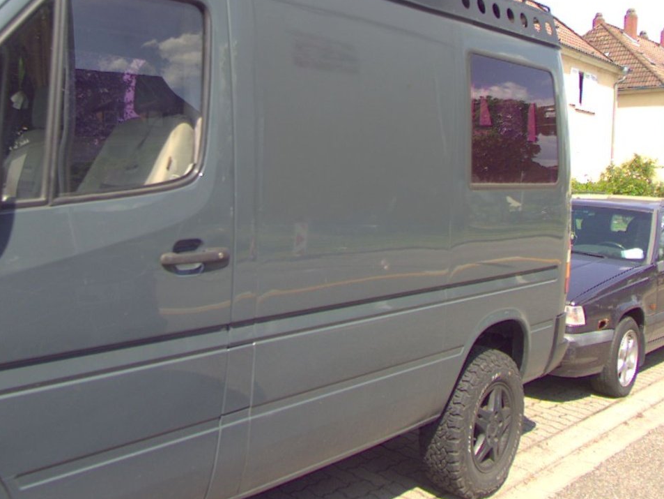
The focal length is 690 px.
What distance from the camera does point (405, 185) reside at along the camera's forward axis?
2.96 meters

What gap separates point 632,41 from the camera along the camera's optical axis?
39808mm

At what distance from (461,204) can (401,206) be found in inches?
19.2

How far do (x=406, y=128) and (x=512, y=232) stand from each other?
720mm

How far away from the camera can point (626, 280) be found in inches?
223

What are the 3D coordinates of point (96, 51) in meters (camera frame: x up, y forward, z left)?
(0.52, 1.80, 0.65)

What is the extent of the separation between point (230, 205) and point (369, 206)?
0.71 meters

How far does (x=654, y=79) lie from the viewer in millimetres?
37246

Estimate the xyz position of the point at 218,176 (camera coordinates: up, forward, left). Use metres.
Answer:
(0.22, 2.14, 0.36)

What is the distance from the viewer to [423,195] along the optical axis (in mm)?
3015

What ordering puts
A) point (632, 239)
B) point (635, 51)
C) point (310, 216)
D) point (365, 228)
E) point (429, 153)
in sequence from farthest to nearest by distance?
point (635, 51), point (632, 239), point (429, 153), point (365, 228), point (310, 216)

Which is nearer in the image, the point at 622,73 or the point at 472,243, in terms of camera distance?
the point at 472,243

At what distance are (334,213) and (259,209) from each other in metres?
0.39

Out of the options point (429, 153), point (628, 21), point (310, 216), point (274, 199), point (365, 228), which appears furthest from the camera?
point (628, 21)

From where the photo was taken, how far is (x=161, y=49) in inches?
79.3

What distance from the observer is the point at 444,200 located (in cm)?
317

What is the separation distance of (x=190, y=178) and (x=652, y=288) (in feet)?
15.9

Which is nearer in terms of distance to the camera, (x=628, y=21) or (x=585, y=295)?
(x=585, y=295)

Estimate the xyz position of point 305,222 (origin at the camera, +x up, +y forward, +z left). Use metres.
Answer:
(0.09, 2.42, 0.10)

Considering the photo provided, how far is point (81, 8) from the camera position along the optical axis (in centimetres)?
173

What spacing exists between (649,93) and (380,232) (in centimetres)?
3860

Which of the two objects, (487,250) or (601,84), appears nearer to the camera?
(487,250)

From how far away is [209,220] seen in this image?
81.5 inches
